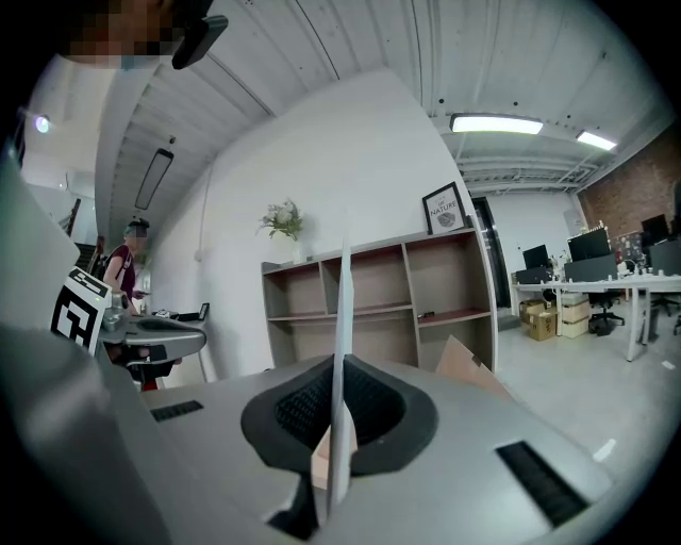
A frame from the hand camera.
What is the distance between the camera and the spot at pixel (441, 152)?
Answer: 61.7 cm
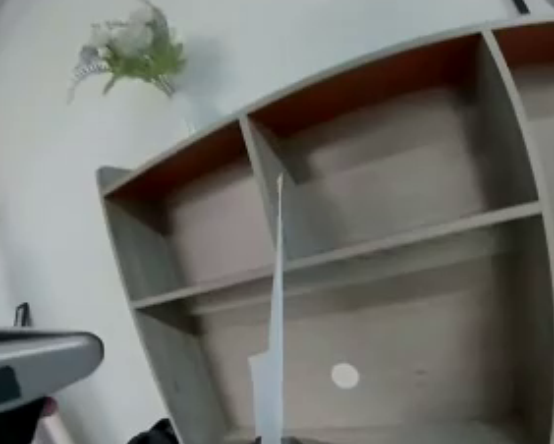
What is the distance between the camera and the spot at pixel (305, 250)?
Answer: 45.1 cm
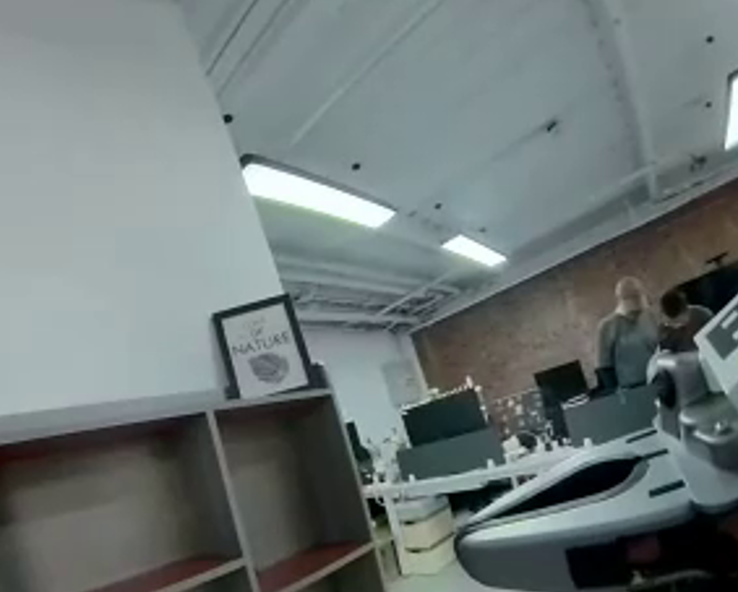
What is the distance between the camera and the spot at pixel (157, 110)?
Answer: 96.6 cm
